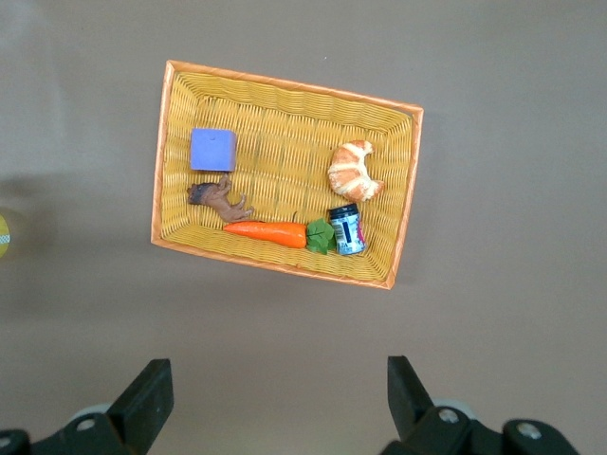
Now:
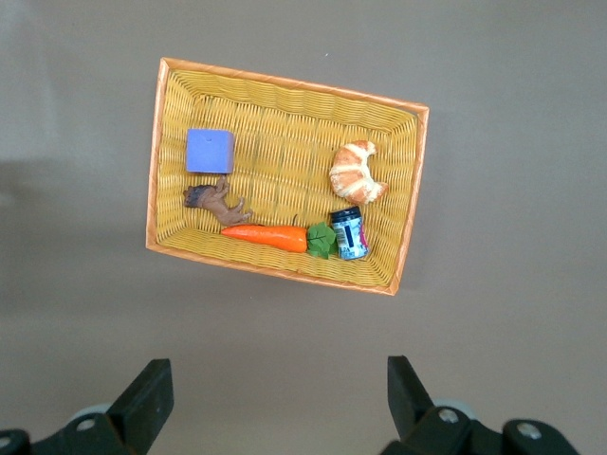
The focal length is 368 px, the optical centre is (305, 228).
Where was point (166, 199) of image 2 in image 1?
[171, 196]
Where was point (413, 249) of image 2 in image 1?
[408, 245]
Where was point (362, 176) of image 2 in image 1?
[360, 174]
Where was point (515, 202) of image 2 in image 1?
[507, 200]
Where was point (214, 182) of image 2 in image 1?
[217, 180]
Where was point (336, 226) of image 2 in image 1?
[334, 222]
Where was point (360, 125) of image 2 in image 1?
[358, 125]
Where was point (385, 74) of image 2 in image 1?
[382, 76]
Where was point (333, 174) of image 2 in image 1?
[331, 173]
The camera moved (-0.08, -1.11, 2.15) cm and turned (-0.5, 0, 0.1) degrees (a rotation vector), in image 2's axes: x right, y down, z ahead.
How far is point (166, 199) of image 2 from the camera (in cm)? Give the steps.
Match in image 1: (171, 196)
Lens distortion: small
Without the rotation = (171, 196) rotated by (0.5, 0, -0.1) degrees = (171, 193)
Disparity in y = 193 - 199 = -6 px, too small to triangulate
Depth by eye ~ 57.0 cm
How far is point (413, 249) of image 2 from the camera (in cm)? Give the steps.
Match in image 1: (408, 245)
Lens distortion: small
Without the rotation = (408, 245) rotated by (0.5, 0, -0.1) degrees = (408, 242)
Disparity in y = 242 - 249 = -7 px, too small to triangulate
Depth by eye ~ 61.4 cm
